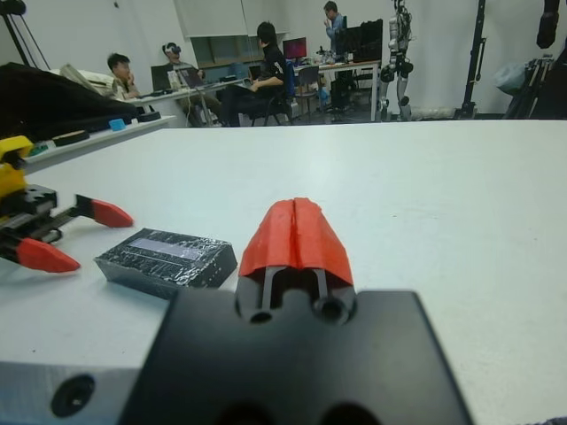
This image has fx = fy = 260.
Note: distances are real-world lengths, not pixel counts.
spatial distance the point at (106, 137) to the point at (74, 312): 36.1 in.
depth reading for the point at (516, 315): 6.8 in.
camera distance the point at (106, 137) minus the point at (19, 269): 24.7 in.
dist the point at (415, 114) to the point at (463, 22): 31.2 in.
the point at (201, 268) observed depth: 8.4 in.
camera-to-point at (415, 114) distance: 105.6 in.
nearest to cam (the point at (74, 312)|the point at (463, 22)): The point at (74, 312).
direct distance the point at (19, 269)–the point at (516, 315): 18.3 in.
